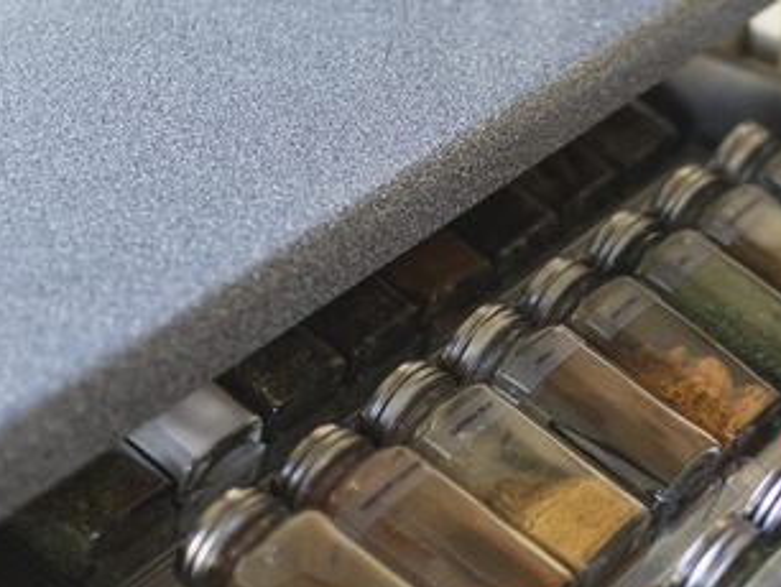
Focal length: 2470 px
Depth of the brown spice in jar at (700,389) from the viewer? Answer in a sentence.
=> The brown spice in jar at (700,389) lies at roughly 856 millimetres from the camera.
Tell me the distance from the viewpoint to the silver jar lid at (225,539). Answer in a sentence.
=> From where the picture was taken, the silver jar lid at (225,539) is about 764 millimetres away.
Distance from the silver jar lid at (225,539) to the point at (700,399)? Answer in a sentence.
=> The estimated distance from the silver jar lid at (225,539) to the point at (700,399) is 179 millimetres.
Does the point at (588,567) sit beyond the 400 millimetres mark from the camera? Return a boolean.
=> True
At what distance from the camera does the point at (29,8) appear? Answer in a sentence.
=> Relative to the camera, the point at (29,8) sits at a depth of 817 millimetres.
